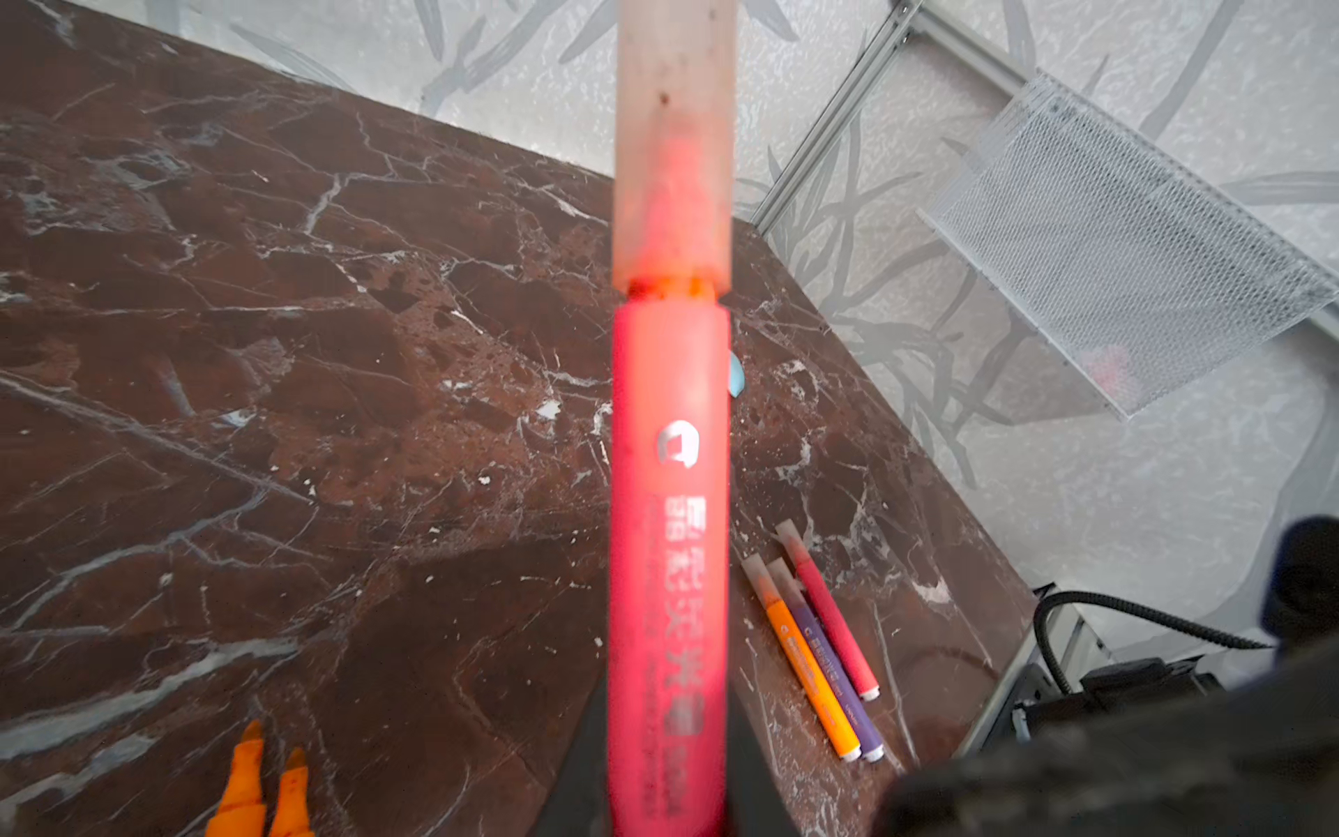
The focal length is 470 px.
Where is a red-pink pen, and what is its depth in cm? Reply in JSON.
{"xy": [676, 36], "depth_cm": 5.6}
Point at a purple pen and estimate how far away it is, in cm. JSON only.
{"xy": [872, 742], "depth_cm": 31.3}
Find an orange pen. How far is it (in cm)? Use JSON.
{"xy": [825, 704], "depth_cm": 31.3}
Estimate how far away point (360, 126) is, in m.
0.43
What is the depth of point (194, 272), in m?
0.27
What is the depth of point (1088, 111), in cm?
54.0
